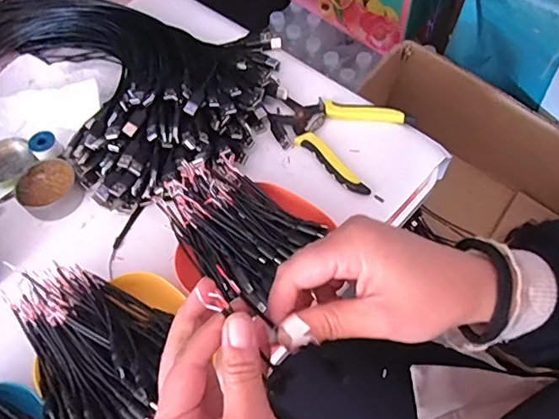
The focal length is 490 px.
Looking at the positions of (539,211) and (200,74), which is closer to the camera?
(200,74)

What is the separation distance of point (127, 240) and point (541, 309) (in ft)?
1.255

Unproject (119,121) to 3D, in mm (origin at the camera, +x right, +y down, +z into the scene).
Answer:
(-173, -96, 533)

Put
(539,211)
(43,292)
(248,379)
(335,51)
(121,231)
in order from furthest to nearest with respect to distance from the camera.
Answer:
(335,51), (539,211), (121,231), (43,292), (248,379)

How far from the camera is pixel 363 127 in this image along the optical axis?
0.547m

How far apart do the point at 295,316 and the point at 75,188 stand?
0.350 metres

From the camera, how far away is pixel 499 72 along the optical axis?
0.751m

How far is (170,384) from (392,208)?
0.315 m

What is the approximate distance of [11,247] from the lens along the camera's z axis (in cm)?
51.7

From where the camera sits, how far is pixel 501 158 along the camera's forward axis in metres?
0.798

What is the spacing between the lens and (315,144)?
1.752ft

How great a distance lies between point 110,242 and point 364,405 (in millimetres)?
297

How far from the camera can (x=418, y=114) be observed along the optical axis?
844 millimetres

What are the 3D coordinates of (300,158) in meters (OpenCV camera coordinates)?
(0.023, -0.056, 0.537)

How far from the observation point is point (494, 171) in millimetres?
829

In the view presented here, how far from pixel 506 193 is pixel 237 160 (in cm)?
52.8

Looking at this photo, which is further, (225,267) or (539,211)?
(539,211)

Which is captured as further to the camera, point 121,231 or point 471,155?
point 471,155

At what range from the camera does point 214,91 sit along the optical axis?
54.4cm

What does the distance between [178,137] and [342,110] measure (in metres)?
0.186

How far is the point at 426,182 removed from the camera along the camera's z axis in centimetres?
50.6

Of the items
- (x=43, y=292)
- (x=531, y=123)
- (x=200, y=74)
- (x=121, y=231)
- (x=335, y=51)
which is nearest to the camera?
(x=43, y=292)

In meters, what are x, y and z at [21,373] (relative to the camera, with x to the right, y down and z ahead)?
(-0.226, 0.144, 0.430)
